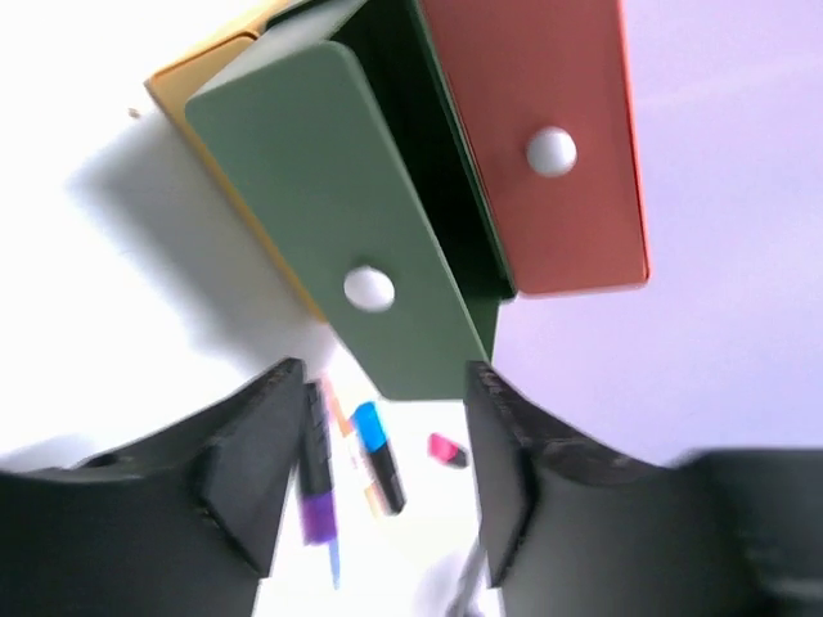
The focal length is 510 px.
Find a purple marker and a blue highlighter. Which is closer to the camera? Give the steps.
Purple marker: at (315, 453), depth ~ 33.1 cm
Blue highlighter: at (367, 420), depth ~ 40.1 cm
Depths: 33.1 < 40.1
Answer: purple marker
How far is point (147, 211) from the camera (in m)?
0.250
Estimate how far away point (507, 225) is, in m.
0.269
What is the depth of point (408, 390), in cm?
27.0
